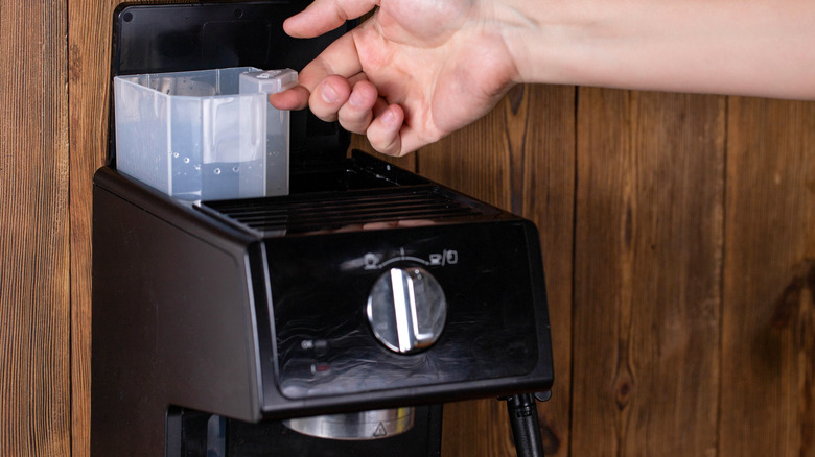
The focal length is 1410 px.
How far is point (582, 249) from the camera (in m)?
1.31
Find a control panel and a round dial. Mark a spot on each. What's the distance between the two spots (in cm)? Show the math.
Control panel: pixel (402, 309), depth: about 85.3 cm
Round dial: pixel (406, 309), depth: about 85.4 cm
Difference across the image: about 0.3 cm
Depth difference = 85.4 - 85.3 = 0.1 cm
Straight-line distance = sqrt(difference across the image^2 + depth difference^2) = sqrt(0.3^2 + 0.1^2) = 0.3 cm
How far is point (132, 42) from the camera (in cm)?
101.0
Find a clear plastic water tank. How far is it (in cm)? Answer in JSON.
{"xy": [204, 131], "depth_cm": 92.8}
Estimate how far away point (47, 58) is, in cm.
106.2
